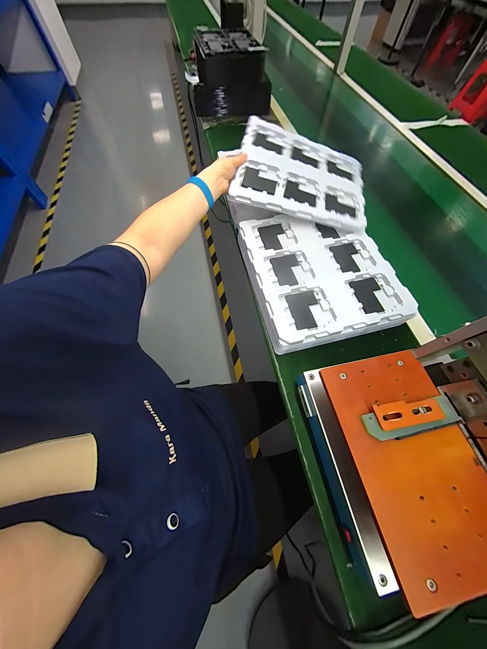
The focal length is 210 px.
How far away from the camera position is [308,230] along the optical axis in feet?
1.615

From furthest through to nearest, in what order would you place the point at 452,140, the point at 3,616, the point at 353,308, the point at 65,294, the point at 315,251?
1. the point at 452,140
2. the point at 315,251
3. the point at 353,308
4. the point at 65,294
5. the point at 3,616

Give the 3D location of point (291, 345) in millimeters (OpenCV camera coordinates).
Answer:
(85, 38, 379)

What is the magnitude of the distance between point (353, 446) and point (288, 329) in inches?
7.64

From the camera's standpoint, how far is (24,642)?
0.118 m

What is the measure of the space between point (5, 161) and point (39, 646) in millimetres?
2447

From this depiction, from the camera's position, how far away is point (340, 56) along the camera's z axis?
1.027 meters

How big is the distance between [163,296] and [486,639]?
101.7cm

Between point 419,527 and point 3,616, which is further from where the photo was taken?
point 419,527

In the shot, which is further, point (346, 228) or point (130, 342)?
point (346, 228)

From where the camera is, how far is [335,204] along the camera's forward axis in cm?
50.3

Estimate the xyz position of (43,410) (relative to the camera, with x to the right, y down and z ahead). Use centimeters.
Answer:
(-15.2, 6.5, 16.3)

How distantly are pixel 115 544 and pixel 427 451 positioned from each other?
0.314 m

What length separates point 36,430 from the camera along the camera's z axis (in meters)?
0.154

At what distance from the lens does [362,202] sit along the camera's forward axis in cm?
51.3

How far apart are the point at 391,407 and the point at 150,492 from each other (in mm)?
275

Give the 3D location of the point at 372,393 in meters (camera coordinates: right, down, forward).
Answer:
(0.168, 0.089, 0.277)

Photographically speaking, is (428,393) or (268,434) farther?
(268,434)

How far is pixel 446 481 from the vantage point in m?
0.234

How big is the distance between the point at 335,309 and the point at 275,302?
0.372 ft

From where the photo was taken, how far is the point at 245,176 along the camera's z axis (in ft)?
1.596

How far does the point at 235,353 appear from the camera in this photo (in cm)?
117.6

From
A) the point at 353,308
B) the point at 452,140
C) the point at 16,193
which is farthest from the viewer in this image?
the point at 16,193
